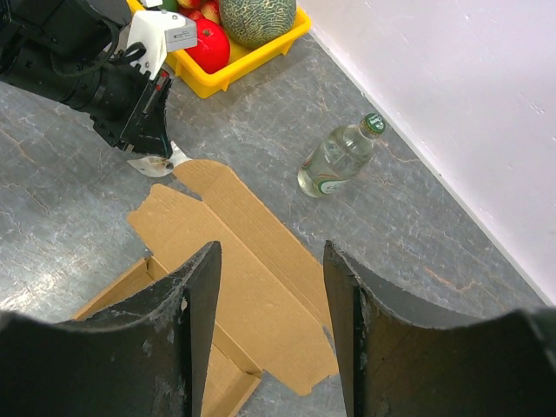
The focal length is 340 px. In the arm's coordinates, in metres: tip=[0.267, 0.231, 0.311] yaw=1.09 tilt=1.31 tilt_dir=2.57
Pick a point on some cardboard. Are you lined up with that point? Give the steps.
Cardboard: at (273, 316)
Going straight down, the gripper lands at: (189, 318)
Offset right in the picture ≈ 0.075 m
Offset up in the picture ≈ -0.005 m
Picture right, in the arm's axes = (cos(yaw), sin(yaw)) = (cos(1.09), sin(1.09)) = (0.462, 0.887)
Picture up, in the arm's axes = (-sin(yaw), cos(yaw)) = (-0.887, 0.462)
Move = offset right * picture right + offset up * picture up = 0.075 * (0.462, 0.887) + (-0.005) * (-0.887, 0.462) = (0.039, 0.064) m
New position = tip + move = (0.267, 0.231) + (0.039, 0.064) = (0.306, 0.295) m
Length of the move = sqrt(0.039^2 + 0.064^2) = 0.075 m
Lined up (within 0.02 m)? 0.075 >= 0.02, so no
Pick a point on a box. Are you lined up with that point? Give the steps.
Box: at (246, 60)
Going straight down, the gripper lands at: (189, 318)
Offset right in the picture ≈ 0.040 m
Offset up in the picture ≈ 0.352 m
Picture right, in the arm's axes = (cos(yaw), sin(yaw)) = (cos(1.09), sin(1.09)) = (0.462, 0.887)
Picture up, in the arm's axes = (-sin(yaw), cos(yaw)) = (-0.887, 0.462)
Move = offset right * picture right + offset up * picture up = 0.040 * (0.462, 0.887) + 0.352 * (-0.887, 0.462) = (-0.294, 0.198) m
New position = tip + move = (0.267, 0.231) + (-0.294, 0.198) = (-0.027, 0.429) m
Length of the move = sqrt((-0.294)^2 + 0.198^2) = 0.354 m
Lined up (within 0.02 m)? 0.354 >= 0.02, so no
